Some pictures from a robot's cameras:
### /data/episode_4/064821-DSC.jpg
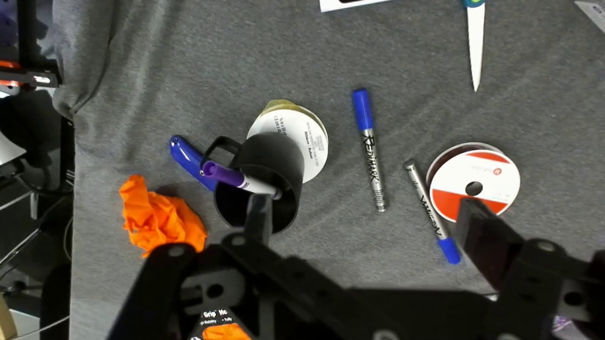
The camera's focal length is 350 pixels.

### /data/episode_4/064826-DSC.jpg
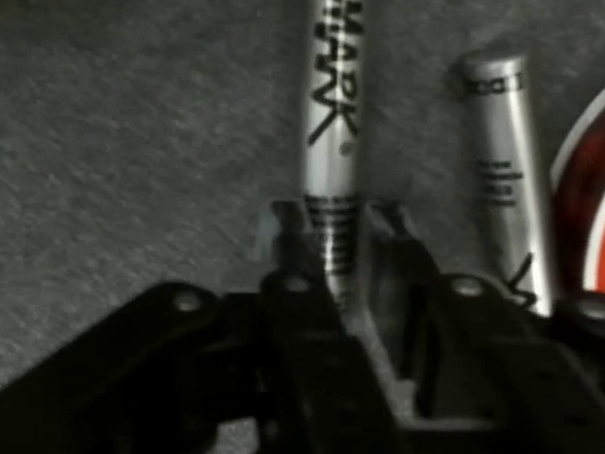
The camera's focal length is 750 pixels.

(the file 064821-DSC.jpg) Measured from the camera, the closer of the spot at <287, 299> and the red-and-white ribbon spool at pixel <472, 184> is the spot at <287, 299>.
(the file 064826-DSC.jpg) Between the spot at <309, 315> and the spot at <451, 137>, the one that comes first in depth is the spot at <309, 315>.
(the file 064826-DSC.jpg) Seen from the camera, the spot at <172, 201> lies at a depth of 7.3 inches.
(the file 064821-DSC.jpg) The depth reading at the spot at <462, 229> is 6.1 inches.
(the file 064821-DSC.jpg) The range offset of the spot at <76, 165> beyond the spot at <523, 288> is 15.5 inches.
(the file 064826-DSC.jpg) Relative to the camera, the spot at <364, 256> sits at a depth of 7.6 inches.
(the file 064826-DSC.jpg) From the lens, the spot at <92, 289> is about 7.5 inches away.
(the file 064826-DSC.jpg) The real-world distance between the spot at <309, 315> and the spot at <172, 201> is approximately 3.0 inches.
